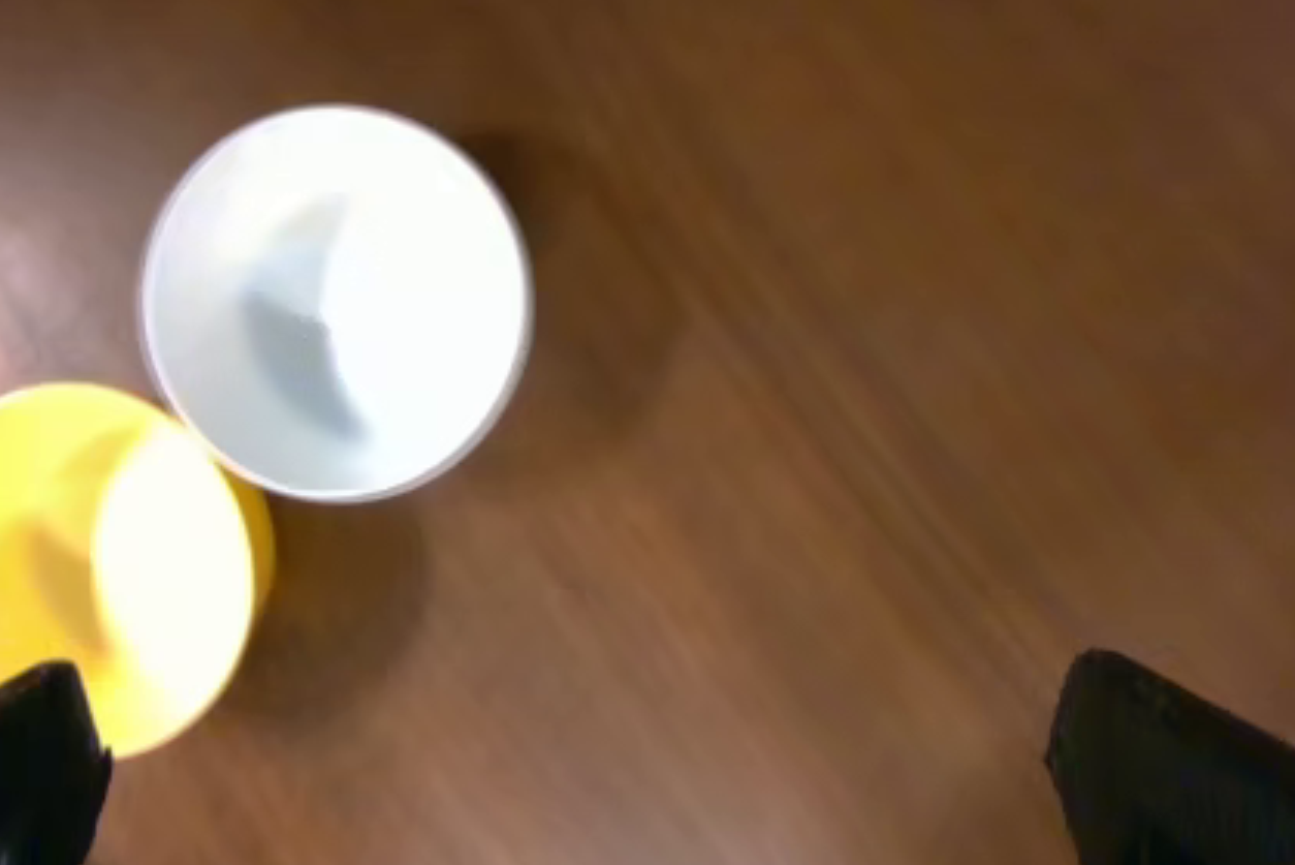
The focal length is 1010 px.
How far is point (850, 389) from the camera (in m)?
0.337
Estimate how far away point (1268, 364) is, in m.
0.325
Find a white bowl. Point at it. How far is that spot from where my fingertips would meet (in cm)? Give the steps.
Where the fingertips would meet: at (579, 713), depth ≈ 9.5 cm
White bowl: at (333, 289), depth ≈ 35.1 cm
Ahead = object depth - fingertip depth = 35.1 - 9.5 = 25.6 cm
Right of the fingertips ≈ -8.8 cm
Down from the fingertips ≈ -5.7 cm
Distance = √(ahead² + right² + down²) = √(25.6² + (-8.8)² + (-5.7)²) = 27.7 cm
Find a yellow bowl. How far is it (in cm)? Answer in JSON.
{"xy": [85, 550], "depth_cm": 36.4}
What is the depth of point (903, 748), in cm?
33.9
